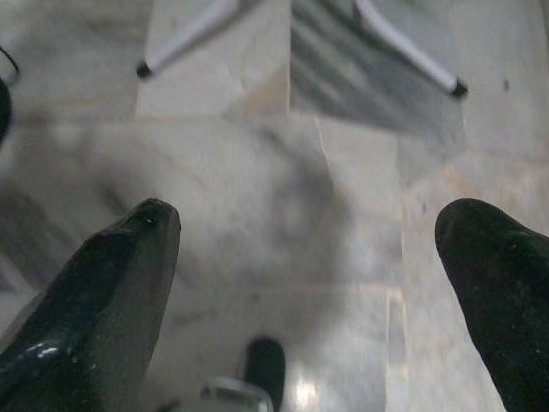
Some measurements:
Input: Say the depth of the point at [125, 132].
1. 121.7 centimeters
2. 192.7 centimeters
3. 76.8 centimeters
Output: 3.
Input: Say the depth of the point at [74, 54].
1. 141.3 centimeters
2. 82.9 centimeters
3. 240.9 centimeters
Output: 2.
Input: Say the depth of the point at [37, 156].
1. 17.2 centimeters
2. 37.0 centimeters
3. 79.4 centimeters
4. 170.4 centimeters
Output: 3.
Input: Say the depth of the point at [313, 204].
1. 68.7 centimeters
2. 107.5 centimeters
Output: 1.
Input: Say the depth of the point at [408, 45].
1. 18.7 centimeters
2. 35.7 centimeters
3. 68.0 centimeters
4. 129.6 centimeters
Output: 3.
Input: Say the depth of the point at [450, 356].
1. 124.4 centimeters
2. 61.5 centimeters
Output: 2.
